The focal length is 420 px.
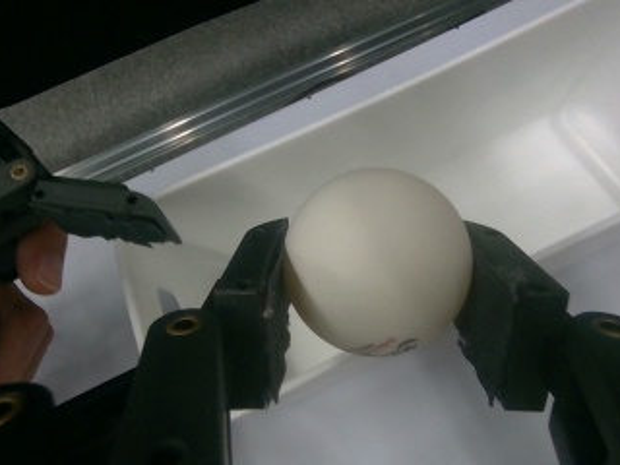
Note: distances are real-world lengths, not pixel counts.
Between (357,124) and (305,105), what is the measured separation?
0.125 meters

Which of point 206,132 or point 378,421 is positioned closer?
point 378,421

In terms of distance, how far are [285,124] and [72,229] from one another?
190 millimetres

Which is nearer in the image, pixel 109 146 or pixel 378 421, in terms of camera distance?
pixel 378 421

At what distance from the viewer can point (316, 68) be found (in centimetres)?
121.5

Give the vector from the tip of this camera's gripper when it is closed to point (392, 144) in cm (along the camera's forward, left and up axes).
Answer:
(11.1, -3.0, 5.4)

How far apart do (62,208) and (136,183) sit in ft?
0.627

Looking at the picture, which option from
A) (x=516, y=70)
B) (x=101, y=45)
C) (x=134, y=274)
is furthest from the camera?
(x=101, y=45)

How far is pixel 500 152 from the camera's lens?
0.263m

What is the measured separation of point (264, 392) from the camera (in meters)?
0.077

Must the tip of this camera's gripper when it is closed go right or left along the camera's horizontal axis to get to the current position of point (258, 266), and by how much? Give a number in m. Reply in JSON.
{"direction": "left", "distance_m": 0.024}

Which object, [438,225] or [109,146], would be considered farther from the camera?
[109,146]

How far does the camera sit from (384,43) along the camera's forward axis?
1202mm

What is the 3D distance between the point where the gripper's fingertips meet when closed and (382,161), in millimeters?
134

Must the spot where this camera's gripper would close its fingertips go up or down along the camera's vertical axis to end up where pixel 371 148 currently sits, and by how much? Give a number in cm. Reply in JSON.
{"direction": "up", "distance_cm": 5.0}

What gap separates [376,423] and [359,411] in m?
0.011

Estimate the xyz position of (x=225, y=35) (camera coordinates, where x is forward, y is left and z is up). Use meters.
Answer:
(1.315, 0.259, 0.611)

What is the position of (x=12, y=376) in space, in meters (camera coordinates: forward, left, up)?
(0.180, 0.123, -0.060)

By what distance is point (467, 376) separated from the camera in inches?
8.72

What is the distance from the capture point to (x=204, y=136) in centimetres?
121.0

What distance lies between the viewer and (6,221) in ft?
0.464

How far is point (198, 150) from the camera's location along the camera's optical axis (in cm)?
31.5

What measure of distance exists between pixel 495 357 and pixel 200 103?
1293 millimetres

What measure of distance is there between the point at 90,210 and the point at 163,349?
0.285 feet

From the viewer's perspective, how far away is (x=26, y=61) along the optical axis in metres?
1.150

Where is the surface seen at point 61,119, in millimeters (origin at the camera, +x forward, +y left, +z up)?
(1333, 769, 352)

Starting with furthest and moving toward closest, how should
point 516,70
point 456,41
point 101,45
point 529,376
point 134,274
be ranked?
point 101,45
point 456,41
point 516,70
point 134,274
point 529,376
